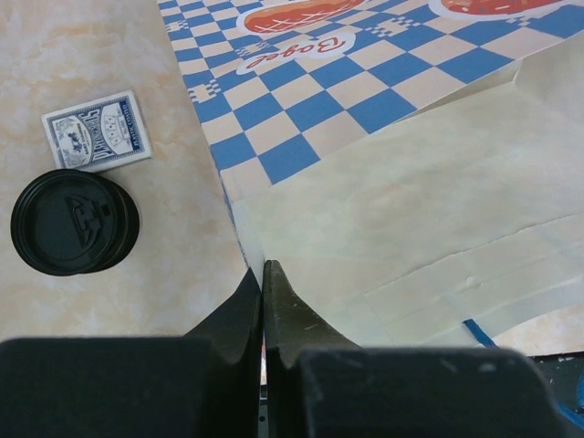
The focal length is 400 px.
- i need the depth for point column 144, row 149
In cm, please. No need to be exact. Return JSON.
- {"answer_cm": 37}
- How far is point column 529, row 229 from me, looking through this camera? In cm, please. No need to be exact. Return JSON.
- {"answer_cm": 26}
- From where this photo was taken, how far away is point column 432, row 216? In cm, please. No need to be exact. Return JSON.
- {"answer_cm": 28}
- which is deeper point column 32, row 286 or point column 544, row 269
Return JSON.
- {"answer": "point column 32, row 286"}
